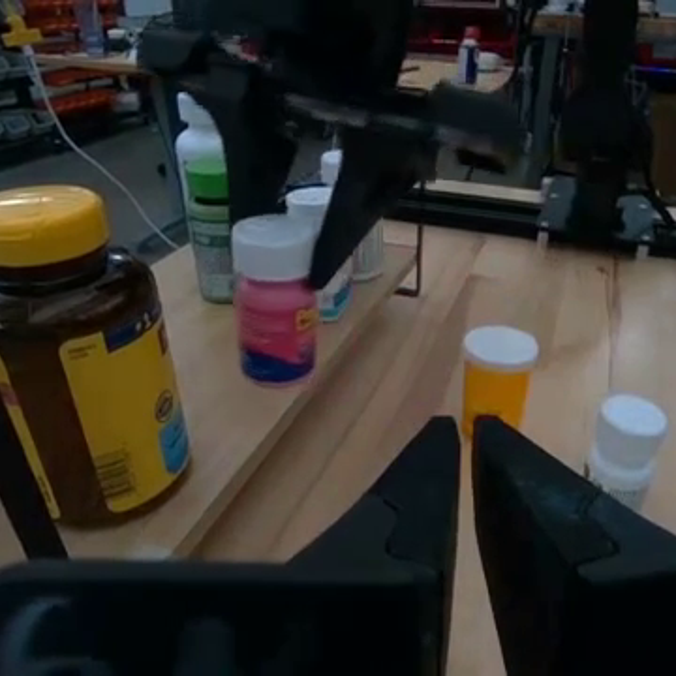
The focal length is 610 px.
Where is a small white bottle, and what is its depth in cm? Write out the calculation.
Position in the image: (631, 421)
Opposite edges: (596, 441), (654, 458)
Size in pixels = sqrt((654 - 596)**2 + (458 - 441)**2) = 60 px
Real size ~ 2.9 cm
Depth = focal length * real size / size in pixels = 610 * 2.9 / 60 = 29.5 cm
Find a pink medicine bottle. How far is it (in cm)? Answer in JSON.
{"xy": [269, 241], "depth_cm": 26.9}
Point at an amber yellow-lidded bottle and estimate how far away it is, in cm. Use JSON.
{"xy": [57, 301], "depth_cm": 21.9}
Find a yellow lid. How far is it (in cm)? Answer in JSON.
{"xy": [30, 226], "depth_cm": 20.8}
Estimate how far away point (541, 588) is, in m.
0.07
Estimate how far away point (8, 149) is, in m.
3.44
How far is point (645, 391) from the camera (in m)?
0.45
